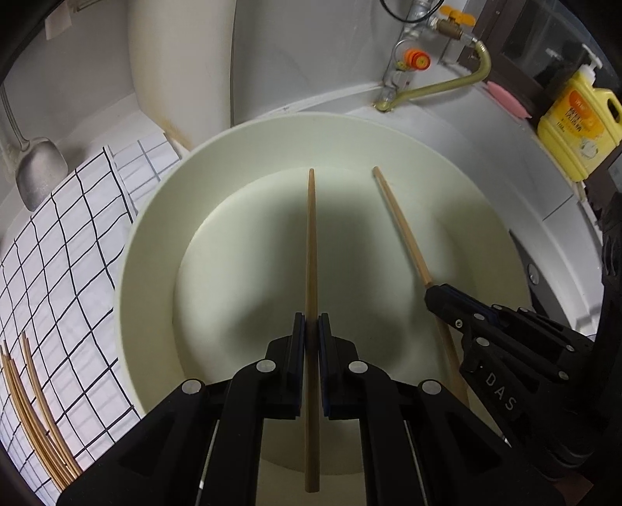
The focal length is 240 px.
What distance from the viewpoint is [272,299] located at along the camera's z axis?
16.1 centimetres

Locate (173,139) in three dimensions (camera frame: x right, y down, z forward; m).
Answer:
(-0.168, -0.148, 0.230)

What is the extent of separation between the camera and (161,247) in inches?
5.11

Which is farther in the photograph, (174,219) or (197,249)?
(197,249)

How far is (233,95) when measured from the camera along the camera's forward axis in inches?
6.29

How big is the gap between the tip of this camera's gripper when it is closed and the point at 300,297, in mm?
36

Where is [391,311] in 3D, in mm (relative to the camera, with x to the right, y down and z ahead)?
(61, 39, 171)

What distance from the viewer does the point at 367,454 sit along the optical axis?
0.044m

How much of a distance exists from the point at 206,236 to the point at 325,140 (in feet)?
0.430

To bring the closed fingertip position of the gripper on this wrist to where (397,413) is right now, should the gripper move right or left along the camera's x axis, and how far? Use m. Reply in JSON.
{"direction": "right", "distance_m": 0.024}

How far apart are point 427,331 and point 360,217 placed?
0.111m

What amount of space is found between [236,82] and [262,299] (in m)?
0.185

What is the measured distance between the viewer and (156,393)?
0.086 m

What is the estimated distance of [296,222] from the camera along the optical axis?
18.9cm

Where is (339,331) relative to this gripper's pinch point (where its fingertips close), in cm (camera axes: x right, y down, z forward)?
(2.0, 1.4, 2.9)

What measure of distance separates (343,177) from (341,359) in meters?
0.179

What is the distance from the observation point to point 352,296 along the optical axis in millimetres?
172

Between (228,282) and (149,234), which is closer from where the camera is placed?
(149,234)

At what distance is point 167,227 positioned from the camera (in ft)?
0.436

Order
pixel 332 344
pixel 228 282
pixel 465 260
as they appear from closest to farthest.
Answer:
pixel 332 344 → pixel 228 282 → pixel 465 260

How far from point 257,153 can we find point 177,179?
0.241ft

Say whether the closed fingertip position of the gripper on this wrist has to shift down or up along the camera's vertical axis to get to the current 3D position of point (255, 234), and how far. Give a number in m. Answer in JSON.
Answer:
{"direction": "up", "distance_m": 0.055}

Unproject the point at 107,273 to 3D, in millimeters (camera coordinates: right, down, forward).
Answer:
(-187, 12, 159)

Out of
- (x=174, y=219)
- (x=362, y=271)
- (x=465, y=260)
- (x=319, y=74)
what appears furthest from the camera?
(x=319, y=74)

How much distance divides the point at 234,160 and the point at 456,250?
22.2 centimetres

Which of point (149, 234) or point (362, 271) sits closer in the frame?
point (149, 234)

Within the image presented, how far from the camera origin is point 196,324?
143 mm
